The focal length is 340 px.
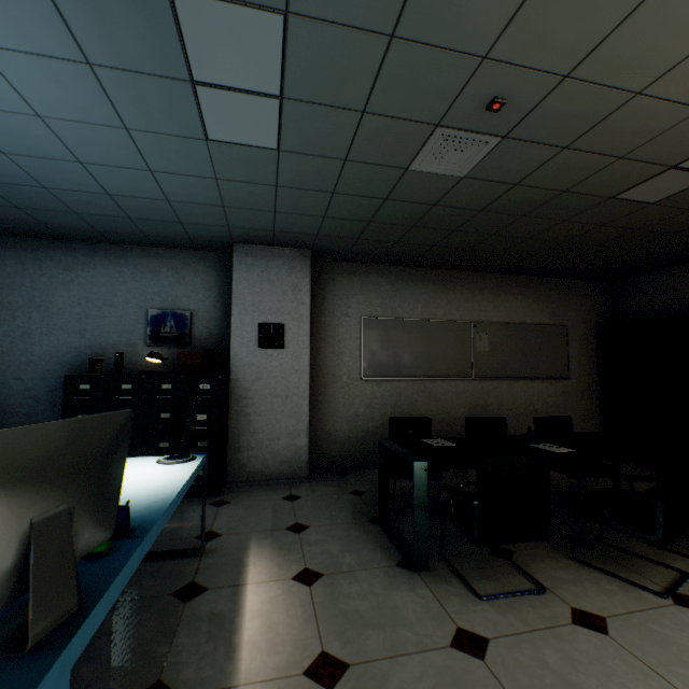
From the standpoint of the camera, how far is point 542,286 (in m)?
5.82

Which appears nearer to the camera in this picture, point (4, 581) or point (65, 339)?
point (4, 581)

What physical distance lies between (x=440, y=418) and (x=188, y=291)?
4.03 meters

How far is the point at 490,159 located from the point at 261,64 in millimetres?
1746

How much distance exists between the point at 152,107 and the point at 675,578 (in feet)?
15.1

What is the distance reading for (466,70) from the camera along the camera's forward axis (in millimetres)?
1842

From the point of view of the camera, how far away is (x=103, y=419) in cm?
107

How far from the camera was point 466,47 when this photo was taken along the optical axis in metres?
1.71

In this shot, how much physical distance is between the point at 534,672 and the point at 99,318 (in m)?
5.15

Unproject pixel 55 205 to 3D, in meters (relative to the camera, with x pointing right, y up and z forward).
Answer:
(-2.83, 1.37, 3.38)

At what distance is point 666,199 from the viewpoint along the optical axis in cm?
321

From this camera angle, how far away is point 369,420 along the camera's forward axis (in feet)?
16.4

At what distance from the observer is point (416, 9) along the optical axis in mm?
1531

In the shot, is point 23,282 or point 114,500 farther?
point 23,282

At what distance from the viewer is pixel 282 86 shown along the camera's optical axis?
1954mm

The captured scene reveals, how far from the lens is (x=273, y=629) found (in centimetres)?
187

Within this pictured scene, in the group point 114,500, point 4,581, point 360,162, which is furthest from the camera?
point 360,162

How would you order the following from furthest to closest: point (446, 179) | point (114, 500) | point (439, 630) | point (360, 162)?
point (446, 179)
point (360, 162)
point (439, 630)
point (114, 500)

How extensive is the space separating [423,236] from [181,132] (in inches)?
107

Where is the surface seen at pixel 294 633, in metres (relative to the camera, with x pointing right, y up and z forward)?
(-0.27, -1.54, 1.84)

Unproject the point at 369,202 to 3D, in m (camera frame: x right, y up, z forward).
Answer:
(0.24, 1.35, 3.30)

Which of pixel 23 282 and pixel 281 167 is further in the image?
pixel 23 282

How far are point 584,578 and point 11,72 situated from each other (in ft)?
15.2
